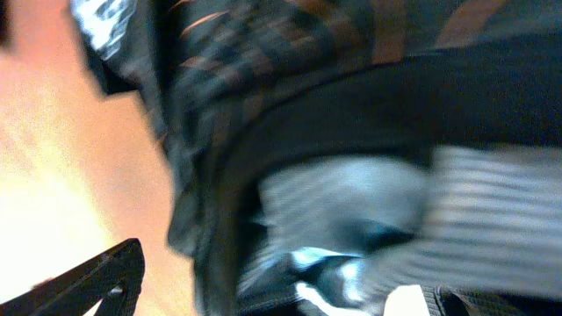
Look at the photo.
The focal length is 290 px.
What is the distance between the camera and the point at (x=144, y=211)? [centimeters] It's 20 cm away.
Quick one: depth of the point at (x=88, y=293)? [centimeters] I'd estimate 7 cm.
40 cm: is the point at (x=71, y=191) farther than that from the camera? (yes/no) No.
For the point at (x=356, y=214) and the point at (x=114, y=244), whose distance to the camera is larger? Farther: the point at (x=114, y=244)
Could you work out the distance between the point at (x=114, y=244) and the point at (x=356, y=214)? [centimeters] 24 cm
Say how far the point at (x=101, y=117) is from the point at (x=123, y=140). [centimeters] Roughly 3 cm.
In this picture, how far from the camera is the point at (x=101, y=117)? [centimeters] 21 cm or so.
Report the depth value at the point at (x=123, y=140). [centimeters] Close to 19 cm.
